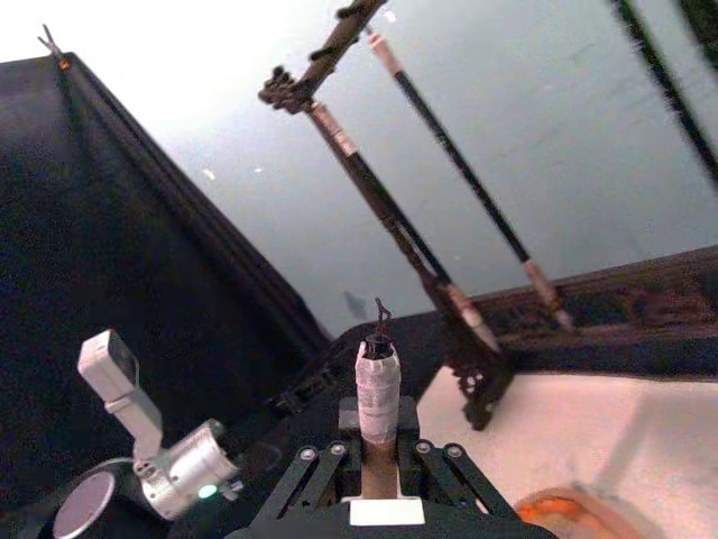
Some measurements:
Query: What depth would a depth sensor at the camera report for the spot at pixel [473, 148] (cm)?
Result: about 49.1 centimetres
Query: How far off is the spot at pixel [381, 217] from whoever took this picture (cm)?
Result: about 39.1 centimetres
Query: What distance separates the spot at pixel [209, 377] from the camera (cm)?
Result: about 94.4 centimetres
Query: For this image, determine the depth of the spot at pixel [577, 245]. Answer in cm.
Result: about 48.2 centimetres
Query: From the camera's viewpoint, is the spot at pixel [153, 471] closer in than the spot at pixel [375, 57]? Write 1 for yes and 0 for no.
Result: 1
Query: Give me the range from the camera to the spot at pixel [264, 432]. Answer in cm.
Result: about 39.8 centimetres
